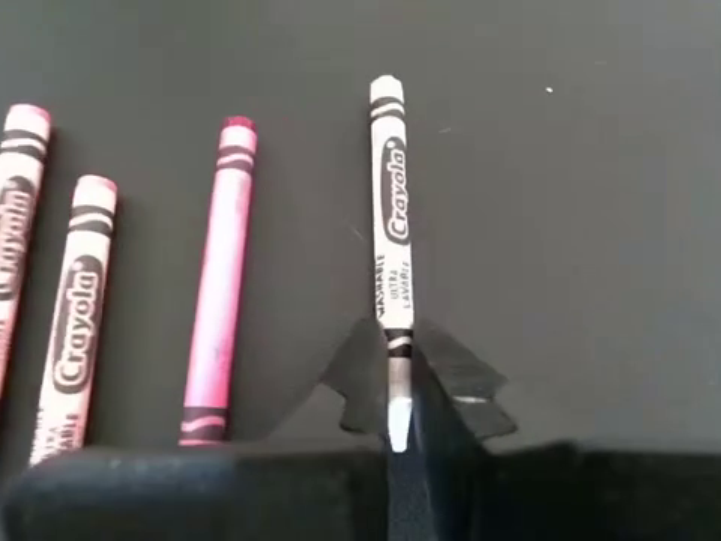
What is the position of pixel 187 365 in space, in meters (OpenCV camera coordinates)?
(-0.037, 0.021, 0.104)

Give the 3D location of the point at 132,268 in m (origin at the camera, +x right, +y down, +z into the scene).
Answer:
(-0.052, -0.001, 0.110)

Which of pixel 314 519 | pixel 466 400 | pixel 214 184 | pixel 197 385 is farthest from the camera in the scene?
pixel 214 184

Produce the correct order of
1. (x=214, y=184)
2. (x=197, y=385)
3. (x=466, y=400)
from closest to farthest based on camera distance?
1. (x=466, y=400)
2. (x=197, y=385)
3. (x=214, y=184)

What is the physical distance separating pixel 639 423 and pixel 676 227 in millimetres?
54

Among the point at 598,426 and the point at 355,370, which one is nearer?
the point at 355,370

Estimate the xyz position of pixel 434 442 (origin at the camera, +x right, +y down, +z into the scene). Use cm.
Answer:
(1.3, 3.0, 8.5)

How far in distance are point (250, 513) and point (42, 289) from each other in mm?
94

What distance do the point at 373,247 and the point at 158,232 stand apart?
51 mm

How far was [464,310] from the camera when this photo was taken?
0.116 m

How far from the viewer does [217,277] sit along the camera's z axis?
0.344 feet

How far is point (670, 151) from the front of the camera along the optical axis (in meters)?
0.140

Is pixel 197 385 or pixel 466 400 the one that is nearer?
pixel 466 400

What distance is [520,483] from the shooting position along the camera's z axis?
0.170 feet

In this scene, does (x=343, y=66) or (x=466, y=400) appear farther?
(x=343, y=66)

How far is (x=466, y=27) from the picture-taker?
0.146 metres

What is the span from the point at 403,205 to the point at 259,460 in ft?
0.283

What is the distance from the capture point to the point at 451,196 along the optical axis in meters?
0.126

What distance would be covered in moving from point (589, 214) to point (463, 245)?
3.7 centimetres

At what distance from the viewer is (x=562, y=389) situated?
4.45 inches

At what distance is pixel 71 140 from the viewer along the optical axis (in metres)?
0.119

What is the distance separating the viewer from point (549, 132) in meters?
0.137
